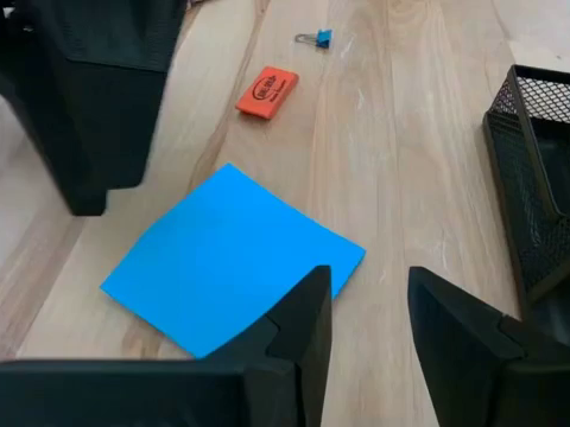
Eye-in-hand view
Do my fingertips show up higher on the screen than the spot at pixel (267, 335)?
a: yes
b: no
a
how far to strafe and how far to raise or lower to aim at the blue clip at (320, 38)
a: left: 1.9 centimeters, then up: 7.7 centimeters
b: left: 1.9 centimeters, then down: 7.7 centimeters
a
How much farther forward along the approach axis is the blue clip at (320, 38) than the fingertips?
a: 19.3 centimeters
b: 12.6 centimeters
a
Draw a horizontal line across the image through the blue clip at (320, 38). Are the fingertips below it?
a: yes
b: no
a
